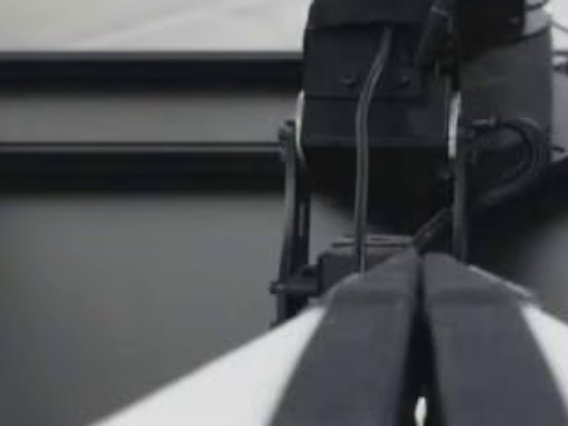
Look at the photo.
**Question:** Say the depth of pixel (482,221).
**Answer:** ~69.6 centimetres.

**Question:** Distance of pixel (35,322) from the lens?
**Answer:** ~63.6 centimetres.

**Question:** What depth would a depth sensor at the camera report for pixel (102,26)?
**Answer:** ~97.8 centimetres.

